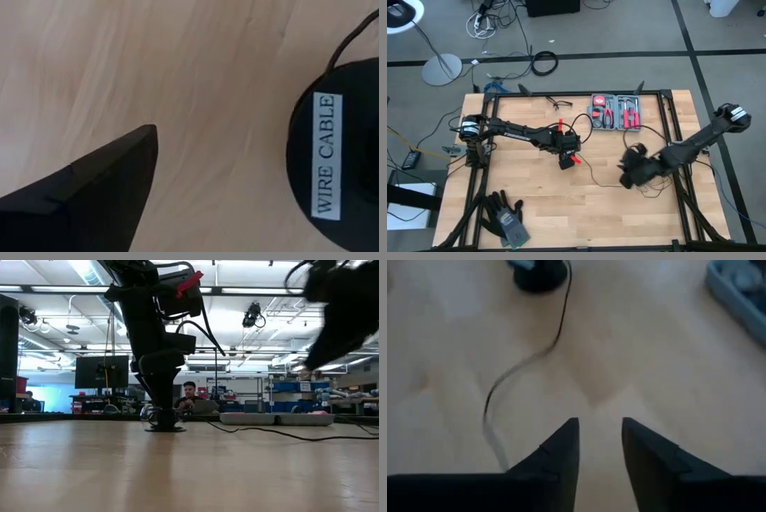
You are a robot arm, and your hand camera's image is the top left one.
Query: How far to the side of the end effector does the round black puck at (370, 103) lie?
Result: Around 3.6 centimetres right.
